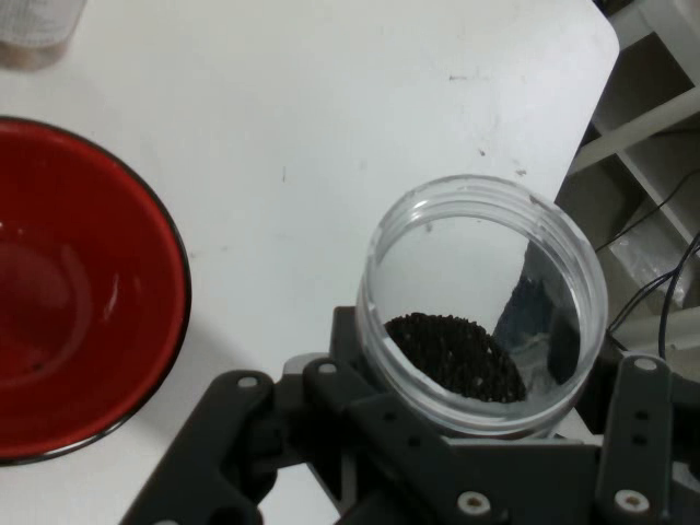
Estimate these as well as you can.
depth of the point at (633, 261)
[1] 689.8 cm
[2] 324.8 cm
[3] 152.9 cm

3

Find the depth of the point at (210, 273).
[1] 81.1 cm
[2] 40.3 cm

2

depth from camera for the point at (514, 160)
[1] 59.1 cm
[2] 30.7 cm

1

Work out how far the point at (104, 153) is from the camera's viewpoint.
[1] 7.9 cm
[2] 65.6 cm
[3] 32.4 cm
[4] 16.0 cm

3

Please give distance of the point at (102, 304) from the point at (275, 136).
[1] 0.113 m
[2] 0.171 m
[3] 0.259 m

2

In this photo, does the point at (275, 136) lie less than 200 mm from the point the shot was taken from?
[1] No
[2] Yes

1

